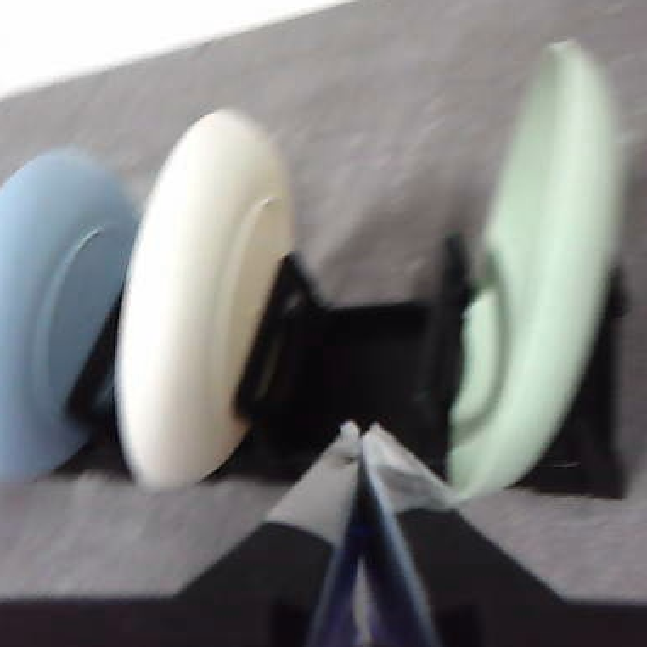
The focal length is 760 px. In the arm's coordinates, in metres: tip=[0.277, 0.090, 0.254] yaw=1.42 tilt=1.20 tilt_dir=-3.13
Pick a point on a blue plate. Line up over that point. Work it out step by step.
Blue plate: pixel (26, 306)
Going straight down, the gripper lands: below the image
Error right in the image ≈ -0.227 m
Error up in the image ≈ 0.216 m
Image right, in the arm's axes = (cos(yaw), sin(yaw)) = (cos(1.42), sin(1.42)) = (0.150, 0.989)
Image up, in the arm's axes = (-sin(yaw), cos(yaw)) = (-0.989, 0.150)
Move = error right × image right + error up × image up = -0.227 × (0.150, 0.989) + 0.216 × (-0.989, 0.150) = (-0.248, -0.192) m
Goal = tip + move = (0.277, 0.090) + (-0.248, -0.192) = (0.029, -0.102) m
Length of the move = √((-0.248)² + (-0.192)²) = 0.314 m
Lined up to begin with (within 0.02 m)? 0.314 ≥ 0.02, so no
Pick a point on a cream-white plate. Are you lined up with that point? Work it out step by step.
Cream-white plate: pixel (199, 291)
Going straight down, the gripper lands: below the image
Error right in the image ≈ -0.107 m
Error up in the image ≈ 0.167 m
Image right, in the arm's axes = (cos(yaw), sin(yaw)) = (cos(1.42), sin(1.42)) = (0.150, 0.989)
Image up, in the arm's axes = (-sin(yaw), cos(yaw)) = (-0.989, 0.150)
Move = error right × image right + error up × image up = -0.107 × (0.150, 0.989) + 0.167 × (-0.989, 0.150) = (-0.181, -0.081) m
Goal = tip + move = (0.277, 0.090) + (-0.181, -0.081) = (0.096, 0.009) m
Length of the move = √((-0.181)² + (-0.081)²) = 0.198 m
Lined up (within 0.02 m)? 0.198 ≥ 0.02, so no
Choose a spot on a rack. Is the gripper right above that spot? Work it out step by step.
Rack: pixel (374, 355)
Going straight down, the gripper lands: below the image
Error right in the image ≈ -0.083 m
Error up in the image ≈ 0.245 m
Image right, in the arm's axes = (cos(yaw), sin(yaw)) = (cos(1.42), sin(1.42)) = (0.150, 0.989)
Image up, in the arm's axes = (-sin(yaw), cos(yaw)) = (-0.989, 0.150)
Move = error right × image right + error up × image up = -0.083 × (0.150, 0.989) + 0.245 × (-0.989, 0.150) = (-0.255, -0.045) m
Goal = tip + move = (0.277, 0.090) + (-0.255, -0.045) = (0.022, 0.045) m
Length of the move = √((-0.255)² + (-0.045)²) = 0.259 m
Lined up (within 0.02 m)? 0.259 ≥ 0.02, so no
